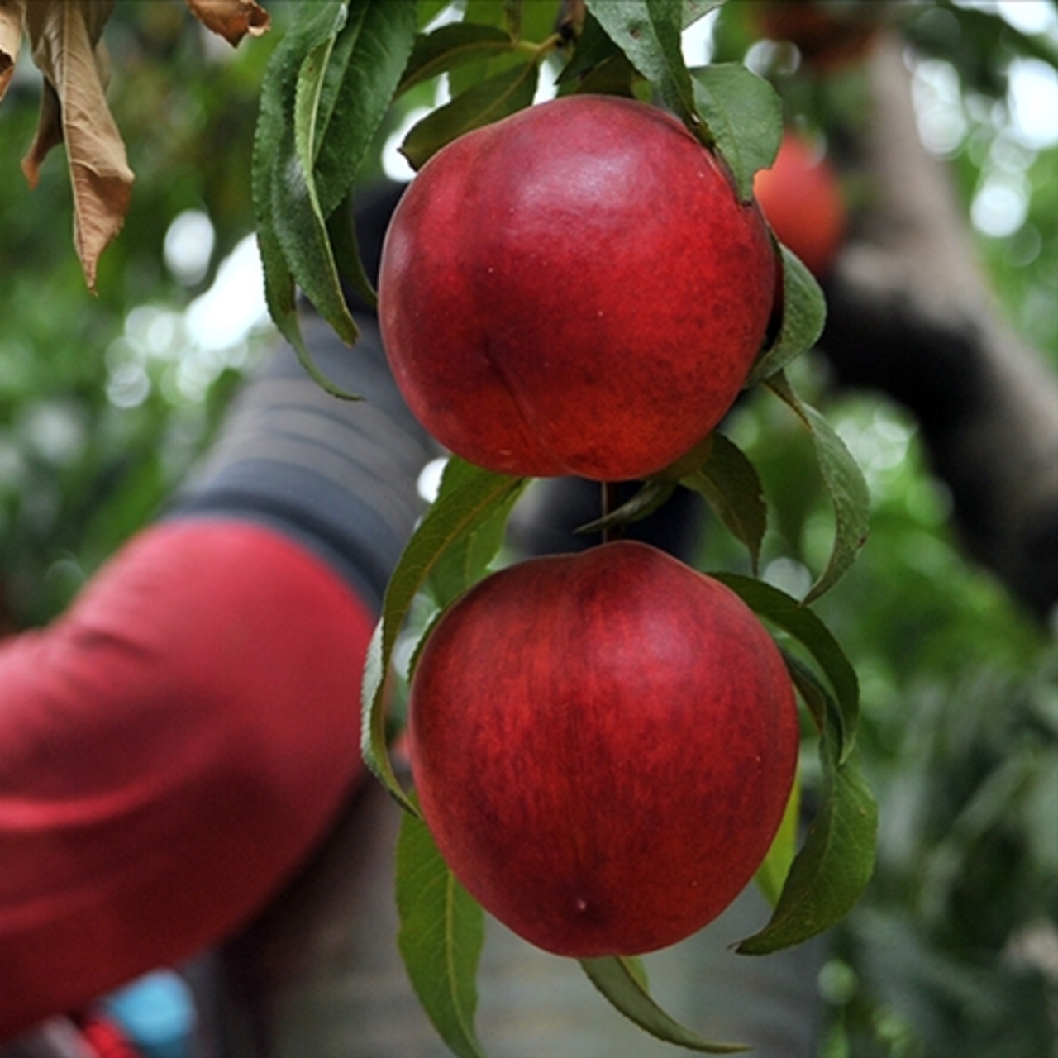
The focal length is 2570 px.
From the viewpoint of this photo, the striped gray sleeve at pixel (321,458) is 103.1 centimeters away.
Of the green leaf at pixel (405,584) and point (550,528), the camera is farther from point (550,528).
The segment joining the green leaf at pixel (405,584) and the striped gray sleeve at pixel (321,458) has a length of 52.9 centimeters.
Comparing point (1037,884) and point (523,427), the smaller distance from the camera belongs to point (523,427).
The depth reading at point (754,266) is 47.9 centimeters.
